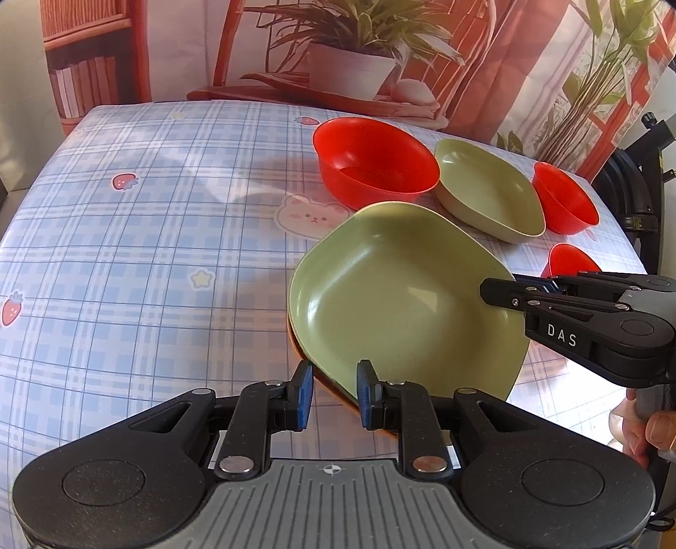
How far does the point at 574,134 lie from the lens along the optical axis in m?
0.565

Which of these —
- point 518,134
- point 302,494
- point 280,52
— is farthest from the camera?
point 518,134

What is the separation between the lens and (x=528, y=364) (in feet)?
0.808

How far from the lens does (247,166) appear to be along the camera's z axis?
1.001 ft

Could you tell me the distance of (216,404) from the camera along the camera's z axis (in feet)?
0.288

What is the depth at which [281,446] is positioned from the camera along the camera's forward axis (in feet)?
0.572

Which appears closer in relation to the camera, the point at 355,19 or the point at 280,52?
the point at 355,19

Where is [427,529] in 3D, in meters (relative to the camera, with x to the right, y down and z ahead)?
(0.015, 0.042, 0.041)

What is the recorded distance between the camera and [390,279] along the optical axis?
0.200 metres

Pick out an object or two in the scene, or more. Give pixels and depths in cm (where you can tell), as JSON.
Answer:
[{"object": "green square plate", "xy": [396, 301], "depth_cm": 19.4}, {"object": "orange plate", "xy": [295, 344]}, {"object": "exercise bike", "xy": [646, 178]}, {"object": "table", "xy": [142, 257], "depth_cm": 22.3}]

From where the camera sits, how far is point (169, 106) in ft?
1.170

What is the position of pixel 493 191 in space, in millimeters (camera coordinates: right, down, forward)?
(197, -106, 375)

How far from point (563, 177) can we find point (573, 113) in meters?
0.314

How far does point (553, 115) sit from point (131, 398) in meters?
0.817

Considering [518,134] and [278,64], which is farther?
[518,134]

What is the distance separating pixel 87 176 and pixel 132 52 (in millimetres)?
263

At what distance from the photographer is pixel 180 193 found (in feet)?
0.876

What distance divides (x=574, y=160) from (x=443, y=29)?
0.487 meters
